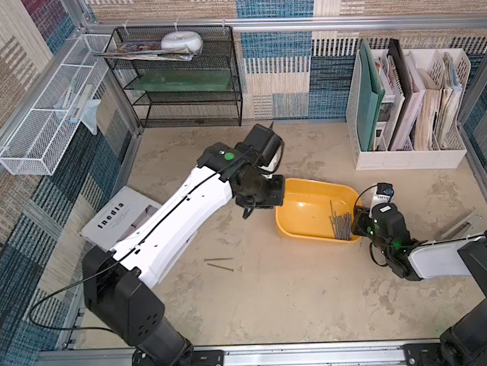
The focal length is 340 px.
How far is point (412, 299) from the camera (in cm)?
84.5
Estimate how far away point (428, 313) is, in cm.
82.3
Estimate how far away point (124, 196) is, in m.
0.997
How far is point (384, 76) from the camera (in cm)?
99.9
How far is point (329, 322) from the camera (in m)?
0.812
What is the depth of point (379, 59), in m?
1.047
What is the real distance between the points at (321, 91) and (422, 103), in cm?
34.2
